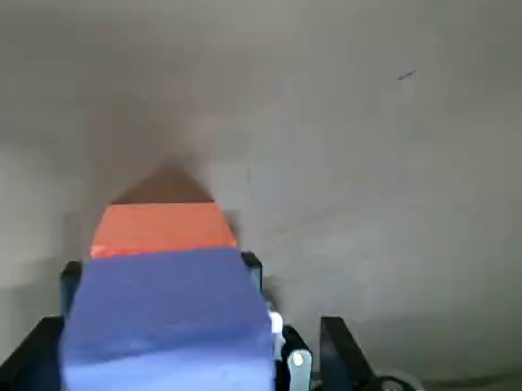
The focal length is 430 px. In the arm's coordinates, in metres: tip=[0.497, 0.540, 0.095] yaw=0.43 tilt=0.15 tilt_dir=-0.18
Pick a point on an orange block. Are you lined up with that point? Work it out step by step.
Orange block: pixel (162, 230)
Going straight down, the gripper lands at: (196, 320)
Offset right in the image ≈ -0.012 m
Offset up in the image ≈ 0.022 m
Image right, in the arm's axes = (cos(yaw), sin(yaw)) = (cos(0.43), sin(0.43)) = (0.909, 0.417)
Image up, in the arm's axes = (-sin(yaw), cos(yaw)) = (-0.417, 0.909)
Move = offset right × image right + offset up × image up = -0.012 × (0.909, 0.417) + 0.022 × (-0.417, 0.909) = (-0.020, 0.015) m
New position = tip + move = (0.497, 0.540) + (-0.020, 0.015) = (0.477, 0.555) m
Distance to move = √((-0.020)² + 0.015²) = 0.025 m
Lined up (within 0.02 m)? 0.025 ≥ 0.02, so no
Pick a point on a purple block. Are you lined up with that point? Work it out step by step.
Purple block: pixel (164, 333)
Going straight down, the gripper lands at: (196, 320)
Offset right in the image ≈ -0.010 m
Offset up in the image ≈ 0.019 m (measured in the arm's xy plane; from this camera angle, the point appears below the landing spot)
Image right, in the arm's axes = (cos(yaw), sin(yaw)) = (cos(0.43), sin(0.43)) = (0.909, 0.417)
Image up, in the arm's axes = (-sin(yaw), cos(yaw)) = (-0.417, 0.909)
Move = offset right × image right + offset up × image up = -0.010 × (0.909, 0.417) + 0.019 × (-0.417, 0.909) = (-0.017, 0.013) m
New position = tip + move = (0.497, 0.540) + (-0.017, 0.013) = (0.480, 0.553) m
Distance to move = √((-0.017)² + 0.013²) = 0.021 m
Lined up (within 0.02 m)? 0.021 ≥ 0.02, so no
